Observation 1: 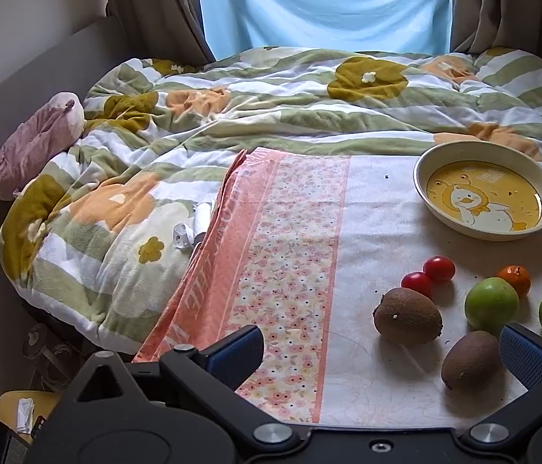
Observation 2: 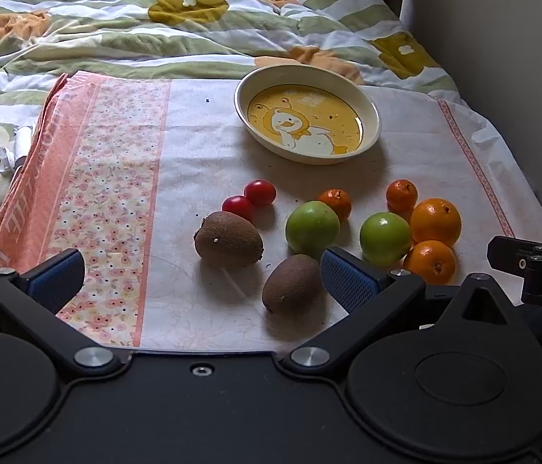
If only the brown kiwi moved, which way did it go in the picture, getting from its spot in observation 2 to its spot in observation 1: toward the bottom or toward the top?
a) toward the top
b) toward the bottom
b)
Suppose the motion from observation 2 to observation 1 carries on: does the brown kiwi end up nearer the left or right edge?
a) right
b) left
a)
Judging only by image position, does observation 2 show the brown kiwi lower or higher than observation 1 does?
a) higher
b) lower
a)
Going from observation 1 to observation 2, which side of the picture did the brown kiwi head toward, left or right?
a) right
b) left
b)
